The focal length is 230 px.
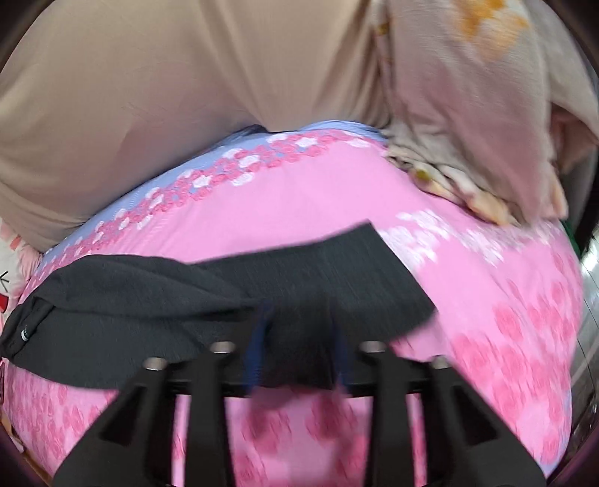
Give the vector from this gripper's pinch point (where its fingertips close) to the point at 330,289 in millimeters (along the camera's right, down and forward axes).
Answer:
(19, -10, 12)

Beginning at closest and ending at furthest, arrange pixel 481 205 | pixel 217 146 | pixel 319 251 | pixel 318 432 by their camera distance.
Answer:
pixel 318 432 → pixel 319 251 → pixel 481 205 → pixel 217 146

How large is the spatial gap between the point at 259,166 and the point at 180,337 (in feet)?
0.803

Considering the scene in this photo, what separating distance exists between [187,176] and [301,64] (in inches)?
11.00

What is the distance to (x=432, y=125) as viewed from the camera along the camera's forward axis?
9.56 inches

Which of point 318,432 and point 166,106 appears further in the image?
point 166,106

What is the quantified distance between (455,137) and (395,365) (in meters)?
0.289

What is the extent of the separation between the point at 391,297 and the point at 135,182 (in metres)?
0.564

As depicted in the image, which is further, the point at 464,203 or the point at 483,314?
the point at 464,203

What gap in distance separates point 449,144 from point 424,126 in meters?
0.046

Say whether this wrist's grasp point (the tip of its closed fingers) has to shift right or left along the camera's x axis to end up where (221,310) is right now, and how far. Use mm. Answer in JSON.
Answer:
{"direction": "left", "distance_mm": 51}

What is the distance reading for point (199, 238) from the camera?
0.223m

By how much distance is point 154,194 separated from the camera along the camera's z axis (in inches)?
15.11

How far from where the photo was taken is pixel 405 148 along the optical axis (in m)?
0.292

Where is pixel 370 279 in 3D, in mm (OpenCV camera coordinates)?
(45, 21, 138)

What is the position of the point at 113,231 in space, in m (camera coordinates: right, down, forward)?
(-0.356, -0.028, 0.347)

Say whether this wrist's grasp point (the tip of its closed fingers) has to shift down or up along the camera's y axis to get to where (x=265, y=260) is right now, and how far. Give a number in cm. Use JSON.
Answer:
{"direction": "up", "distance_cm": 2.6}

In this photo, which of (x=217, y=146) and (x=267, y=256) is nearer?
(x=267, y=256)

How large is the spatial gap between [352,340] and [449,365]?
0.039 m

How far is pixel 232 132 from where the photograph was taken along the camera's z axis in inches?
16.85

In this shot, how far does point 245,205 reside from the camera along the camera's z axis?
0.244 metres

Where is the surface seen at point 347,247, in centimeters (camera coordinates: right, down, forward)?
(3.5, 0.1, 16.2)

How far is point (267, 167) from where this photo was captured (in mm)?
299

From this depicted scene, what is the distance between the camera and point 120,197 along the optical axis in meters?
0.457

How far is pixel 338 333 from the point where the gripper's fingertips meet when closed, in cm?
4.4

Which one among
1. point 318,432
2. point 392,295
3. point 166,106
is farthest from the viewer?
point 166,106

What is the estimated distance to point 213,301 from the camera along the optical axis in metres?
0.146
